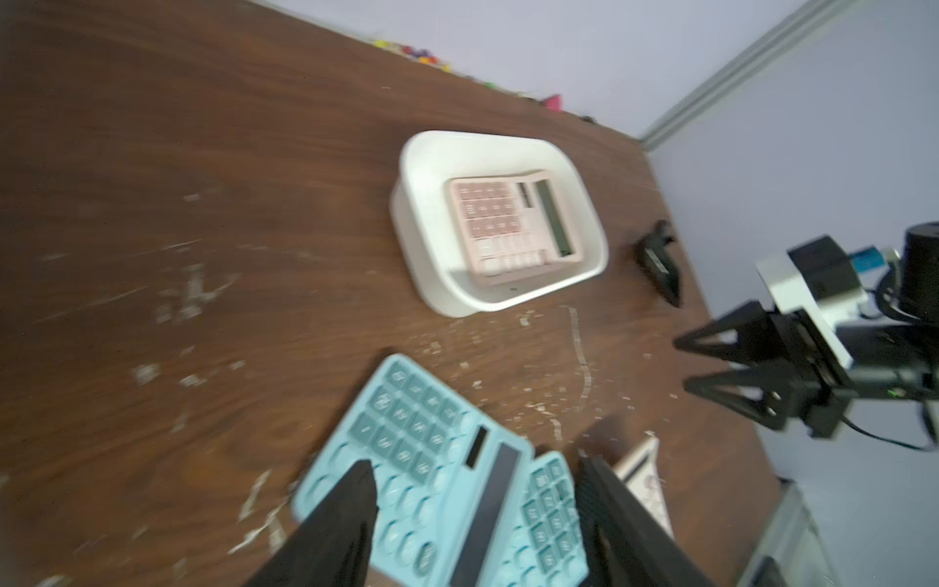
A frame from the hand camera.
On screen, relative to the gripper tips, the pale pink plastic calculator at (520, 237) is higher.
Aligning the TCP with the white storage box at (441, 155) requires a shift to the left.
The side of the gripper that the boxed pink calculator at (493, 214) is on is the right.
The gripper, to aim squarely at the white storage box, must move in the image up.
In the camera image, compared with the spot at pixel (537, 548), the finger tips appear higher.
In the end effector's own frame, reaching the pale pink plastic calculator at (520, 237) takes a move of 0.054 metres right, 0.031 metres down and 0.295 metres forward.
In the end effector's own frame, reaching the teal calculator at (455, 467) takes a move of 0.014 metres left, 0.141 metres down and 0.106 metres forward.
